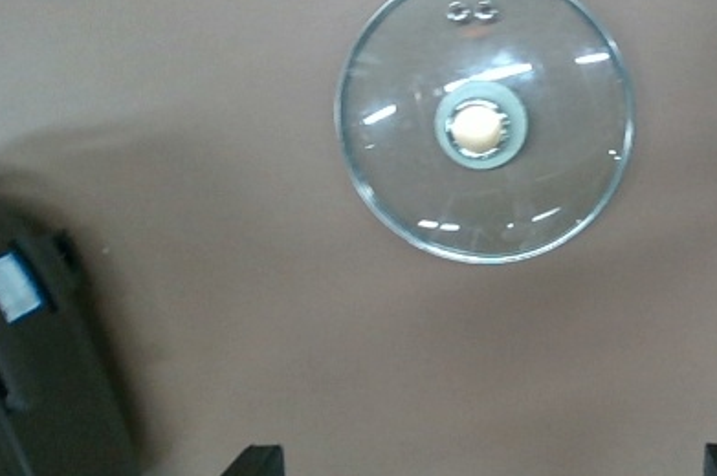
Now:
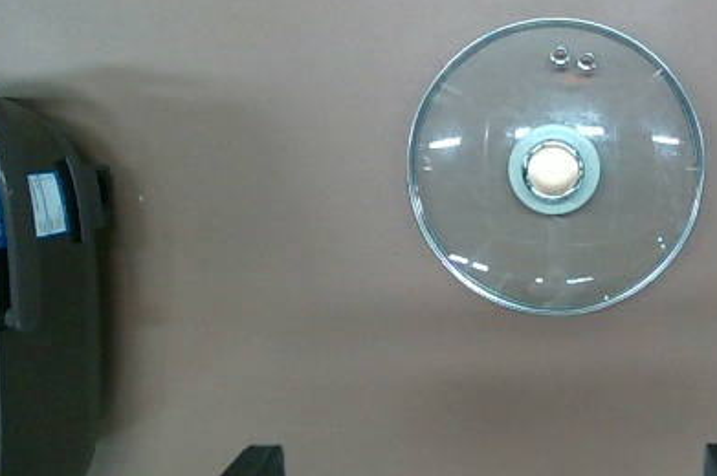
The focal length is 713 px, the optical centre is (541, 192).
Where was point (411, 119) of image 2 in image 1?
[333, 111]
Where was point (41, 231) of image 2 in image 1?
[13, 315]
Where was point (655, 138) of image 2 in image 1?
[577, 61]
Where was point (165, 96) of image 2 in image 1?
[94, 148]
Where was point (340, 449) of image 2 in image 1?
[362, 426]
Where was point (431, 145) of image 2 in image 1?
[362, 129]
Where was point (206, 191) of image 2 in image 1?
[163, 227]
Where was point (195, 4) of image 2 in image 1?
[91, 52]
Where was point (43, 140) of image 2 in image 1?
out of view
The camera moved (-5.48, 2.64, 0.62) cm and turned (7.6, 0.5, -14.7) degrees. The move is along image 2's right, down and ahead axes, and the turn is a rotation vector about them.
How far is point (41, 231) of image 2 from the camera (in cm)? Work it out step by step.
Same point in image 1: (13, 315)
Lens distortion: small
Corrected for the turn = (13, 315) rotated by (-7.6, -0.5, 14.7) degrees = (-34, 270)
Parallax in x = -34 - 41 = -75 px
Pixels from centre = -34 - 541 = -575 px
Depth = (focal length · move right - pixels from centre · move ahead) / parallax = (713 · (-5.48) - (-575) · 0.62) / (-75) = (-3907.24 - (-356.5)) / (-75) = -3550.74 / (-75) = 47.3 cm
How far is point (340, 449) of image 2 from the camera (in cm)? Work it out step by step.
Same point in image 1: (362, 426)
Lens distortion: small
Corrected for the turn = (362, 426) rotated by (-7.6, -0.5, 14.7) degrees = (277, 478)
Parallax in x = 277 - 340 = -63 px
Pixels from centre = 277 - 541 = -264 px
Depth = (focal length · move right - pixels from centre · move ahead) / parallax = (713 · (-5.48) - (-264) · 0.62) / (-63) = (-3907.24 - (-163.68)) / (-63) = -3743.56 / (-63) = 59.4 cm
